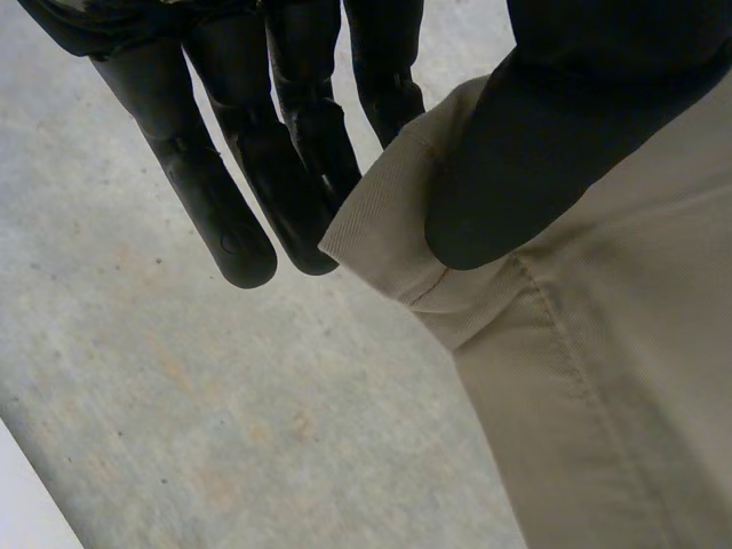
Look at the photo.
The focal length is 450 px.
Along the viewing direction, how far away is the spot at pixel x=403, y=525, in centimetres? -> 63.6 cm.
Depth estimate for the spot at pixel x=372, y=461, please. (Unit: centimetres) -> 65.4 cm.
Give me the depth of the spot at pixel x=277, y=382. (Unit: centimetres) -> 67.0 cm.
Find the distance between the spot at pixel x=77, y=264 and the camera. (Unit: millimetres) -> 691 mm.
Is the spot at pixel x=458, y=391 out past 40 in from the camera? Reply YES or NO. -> NO.
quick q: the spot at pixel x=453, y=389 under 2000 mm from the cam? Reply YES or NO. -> YES.
